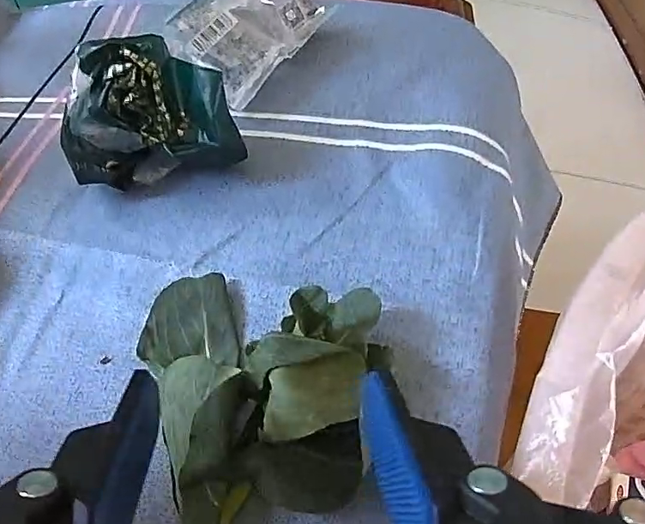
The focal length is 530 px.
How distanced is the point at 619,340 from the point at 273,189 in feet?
0.484

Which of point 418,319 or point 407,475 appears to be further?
point 418,319

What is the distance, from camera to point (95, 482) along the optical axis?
74 mm

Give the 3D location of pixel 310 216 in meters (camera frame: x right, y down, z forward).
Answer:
(-0.005, -0.018, 0.210)

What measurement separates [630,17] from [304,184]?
126.7 centimetres

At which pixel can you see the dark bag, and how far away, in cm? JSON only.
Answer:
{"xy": [145, 113], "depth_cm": 19.6}

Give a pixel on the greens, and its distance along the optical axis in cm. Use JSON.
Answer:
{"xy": [265, 396], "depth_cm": 14.5}

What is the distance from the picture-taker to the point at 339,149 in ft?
0.755

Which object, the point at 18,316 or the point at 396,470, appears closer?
the point at 396,470

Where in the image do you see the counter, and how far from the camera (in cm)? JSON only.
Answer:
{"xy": [359, 225], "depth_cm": 20.6}

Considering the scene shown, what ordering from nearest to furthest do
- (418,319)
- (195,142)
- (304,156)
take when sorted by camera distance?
(418,319), (195,142), (304,156)

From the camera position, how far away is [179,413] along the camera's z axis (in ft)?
0.456

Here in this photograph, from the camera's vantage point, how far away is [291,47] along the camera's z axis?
252 millimetres

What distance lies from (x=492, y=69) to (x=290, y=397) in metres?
0.218

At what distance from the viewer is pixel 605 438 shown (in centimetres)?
10.7

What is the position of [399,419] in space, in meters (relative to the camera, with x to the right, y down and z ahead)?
(0.015, 0.030, 0.098)

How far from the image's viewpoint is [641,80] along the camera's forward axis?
999 millimetres

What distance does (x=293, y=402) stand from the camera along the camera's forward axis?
14.0 centimetres

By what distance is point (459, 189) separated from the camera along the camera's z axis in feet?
0.698
